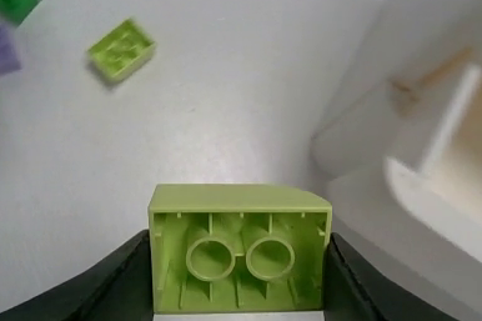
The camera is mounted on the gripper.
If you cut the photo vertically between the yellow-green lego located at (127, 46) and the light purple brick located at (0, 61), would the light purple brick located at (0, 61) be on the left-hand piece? Yes
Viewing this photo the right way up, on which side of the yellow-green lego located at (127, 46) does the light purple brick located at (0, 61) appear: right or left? Left
